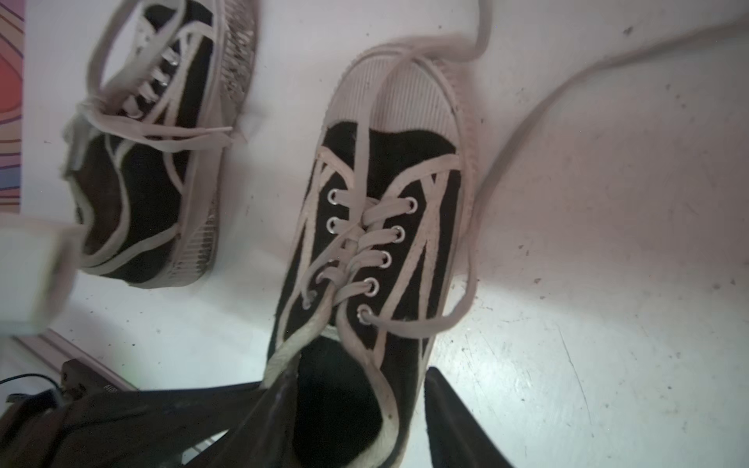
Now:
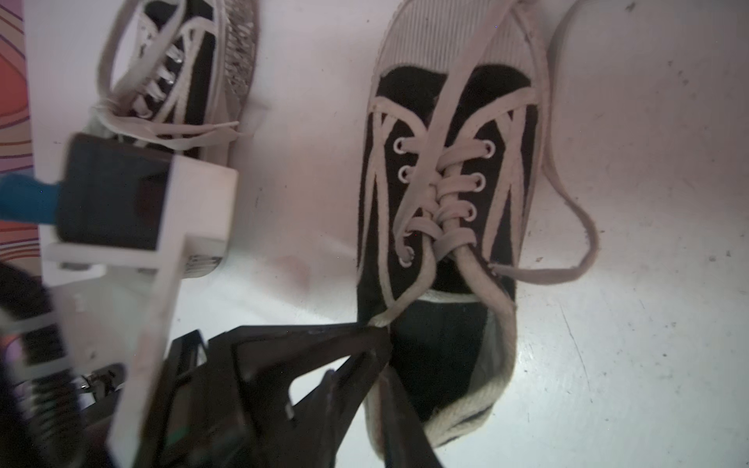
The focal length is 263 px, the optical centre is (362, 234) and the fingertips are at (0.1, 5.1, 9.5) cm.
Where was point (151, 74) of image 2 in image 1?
[145, 75]
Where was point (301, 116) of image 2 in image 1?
[297, 125]
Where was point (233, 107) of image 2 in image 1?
[228, 112]
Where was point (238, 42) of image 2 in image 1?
[237, 49]
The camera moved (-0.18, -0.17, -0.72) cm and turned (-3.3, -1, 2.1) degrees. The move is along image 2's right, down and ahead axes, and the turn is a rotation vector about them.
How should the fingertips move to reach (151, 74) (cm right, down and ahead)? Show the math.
Same point in image 1: (145, 75)
Lens distortion: small
Without the rotation = (145, 75) rotated by (3.3, 1, -2.1) degrees = (139, 64)
Parallax in x = 139 − 151 = -12 px
Pixels from centre = 139 − 362 = -223 px
Depth = (focal length × move right − pixels from centre × move ahead) ÷ parallax = (263 × (-0.18) − (-223) × (-0.72)) ÷ (-12) = (-47.34 − 160.56) ÷ (-12) = -207.9 ÷ (-12) = 17.3 cm
Right of the camera ≈ -13.9 cm
Down from the camera ≈ -9.8 cm
Offset = (right, down, depth) − fingertips = (-13.9, -9.8, 17.3) − (0.1, 5.1, 9.5) = (-14.0, -14.9, 7.8) cm
Between the fingers? no
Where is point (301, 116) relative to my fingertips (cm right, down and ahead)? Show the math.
Same point in image 1: (297, 125)
Lens distortion: small
Without the rotation = (297, 125) rotated by (3.3, 1, -2.1) degrees = (296, 110)
Parallax in y = 110 − 116 = -6 px, too small to triangulate
Estimated depth ≈ 20.6 cm
Right of the camera ≈ -4.8 cm
Down from the camera ≈ -8.6 cm
Offset = (right, down, depth) − fingertips = (-4.8, -8.6, 20.6) − (0.1, 5.1, 9.5) = (-4.9, -13.7, 11.1) cm
Between the fingers? no
